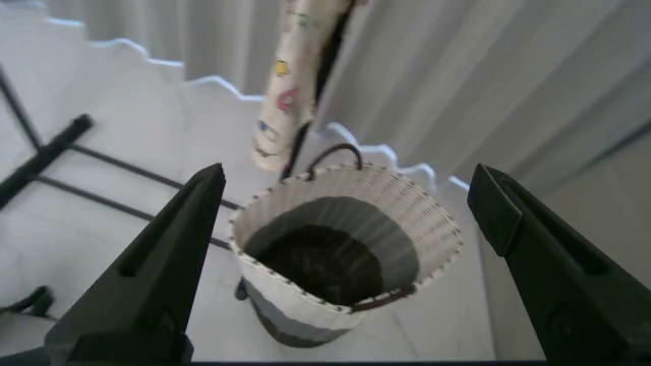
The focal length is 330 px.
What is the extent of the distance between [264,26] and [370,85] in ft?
1.434

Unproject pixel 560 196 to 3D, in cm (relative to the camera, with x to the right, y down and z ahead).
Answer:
(83.1, 4.8, 112.9)

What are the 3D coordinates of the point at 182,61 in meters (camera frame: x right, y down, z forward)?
(-0.587, -0.513, 1.380)

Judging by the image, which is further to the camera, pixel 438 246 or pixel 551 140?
pixel 551 140

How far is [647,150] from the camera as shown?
91.9 cm

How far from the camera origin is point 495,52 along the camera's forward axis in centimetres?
102.4

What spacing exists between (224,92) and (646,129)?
60.10 inches

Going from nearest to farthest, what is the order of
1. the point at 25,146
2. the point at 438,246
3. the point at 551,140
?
the point at 438,246, the point at 25,146, the point at 551,140

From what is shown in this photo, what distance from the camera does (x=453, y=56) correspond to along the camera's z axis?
1.081 meters

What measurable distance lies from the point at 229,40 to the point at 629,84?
136.6 centimetres

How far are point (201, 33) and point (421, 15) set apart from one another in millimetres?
806

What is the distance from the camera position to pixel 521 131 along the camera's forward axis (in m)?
1.221

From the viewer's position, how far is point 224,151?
1.233 metres

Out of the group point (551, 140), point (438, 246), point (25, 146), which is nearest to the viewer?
point (438, 246)

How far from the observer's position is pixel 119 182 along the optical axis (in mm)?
1039

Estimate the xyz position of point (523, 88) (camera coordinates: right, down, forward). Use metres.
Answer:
(0.671, -0.314, 1.084)

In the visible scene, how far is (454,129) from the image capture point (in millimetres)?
1272

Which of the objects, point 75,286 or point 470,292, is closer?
point 75,286

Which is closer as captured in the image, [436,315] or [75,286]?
[75,286]

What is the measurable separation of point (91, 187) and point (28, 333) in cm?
53.6

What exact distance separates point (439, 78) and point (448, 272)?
71.5 centimetres

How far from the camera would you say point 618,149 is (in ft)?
3.405

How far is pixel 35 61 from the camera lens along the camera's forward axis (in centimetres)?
120.3
